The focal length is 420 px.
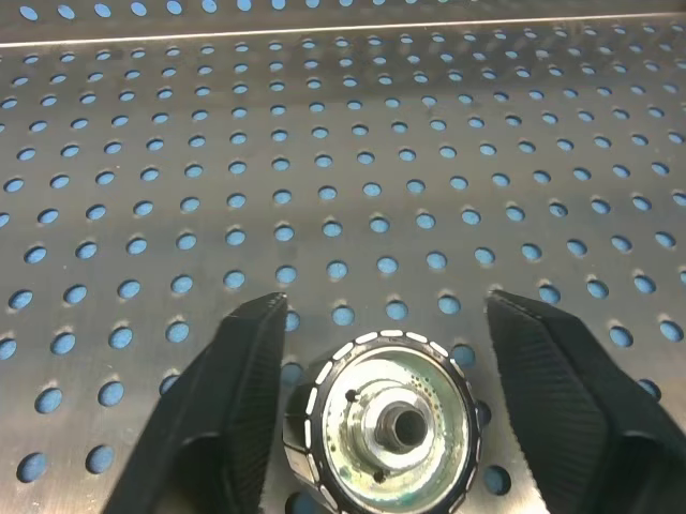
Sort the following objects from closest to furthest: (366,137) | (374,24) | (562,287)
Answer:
(562,287)
(366,137)
(374,24)

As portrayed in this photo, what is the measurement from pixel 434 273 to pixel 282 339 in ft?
0.231

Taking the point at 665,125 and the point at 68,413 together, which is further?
the point at 665,125

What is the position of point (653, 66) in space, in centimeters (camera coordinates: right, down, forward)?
(16.9, -10.2, 22.4)

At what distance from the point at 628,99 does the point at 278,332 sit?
21.7cm

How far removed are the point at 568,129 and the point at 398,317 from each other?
129 millimetres

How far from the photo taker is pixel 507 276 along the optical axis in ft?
0.483

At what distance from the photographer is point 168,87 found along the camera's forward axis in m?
0.199

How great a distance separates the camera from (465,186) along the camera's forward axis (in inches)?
6.70

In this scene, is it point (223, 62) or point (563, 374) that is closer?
point (563, 374)

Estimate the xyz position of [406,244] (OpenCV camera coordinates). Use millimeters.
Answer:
(25, -4, 153)

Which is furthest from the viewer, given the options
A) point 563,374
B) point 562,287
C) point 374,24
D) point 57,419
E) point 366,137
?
point 374,24

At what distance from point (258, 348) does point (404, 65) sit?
185 mm

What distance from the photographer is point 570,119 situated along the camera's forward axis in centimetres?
19.6

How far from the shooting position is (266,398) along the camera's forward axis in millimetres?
76

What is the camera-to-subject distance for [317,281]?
143mm

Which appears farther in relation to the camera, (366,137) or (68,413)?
(366,137)

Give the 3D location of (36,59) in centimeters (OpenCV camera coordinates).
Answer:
(-15.1, -9.8, 20.8)

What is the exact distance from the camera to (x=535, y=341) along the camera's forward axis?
7.9cm

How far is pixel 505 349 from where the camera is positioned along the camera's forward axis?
9.4 cm

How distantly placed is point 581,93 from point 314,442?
0.210 m

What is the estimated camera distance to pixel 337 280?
0.144m

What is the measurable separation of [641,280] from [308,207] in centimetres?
12.3
